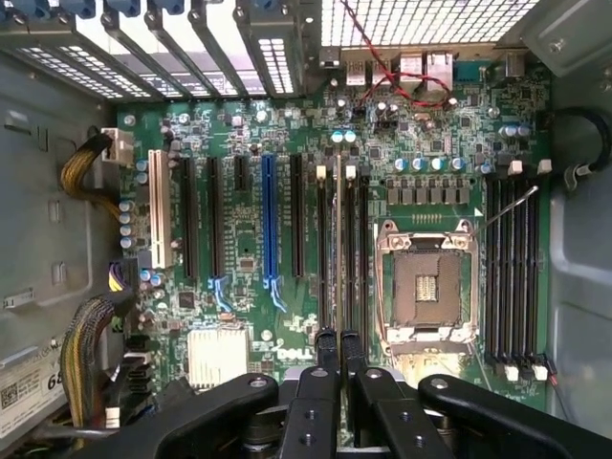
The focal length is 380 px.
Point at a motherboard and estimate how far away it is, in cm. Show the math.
Position in the image: (281, 220)
Edges: (120, 232), (548, 236)
Size in the image = sqrt((548 - 120)^2 + (236 - 232)^2) = 428 px
Real size: about 31.7 cm
Distance from the camera = focal length * real size / size in the image = 380 * 31.7 / 428 = 28.1 cm
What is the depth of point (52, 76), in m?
0.22
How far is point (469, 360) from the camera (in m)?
0.28
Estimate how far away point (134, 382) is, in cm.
28.5
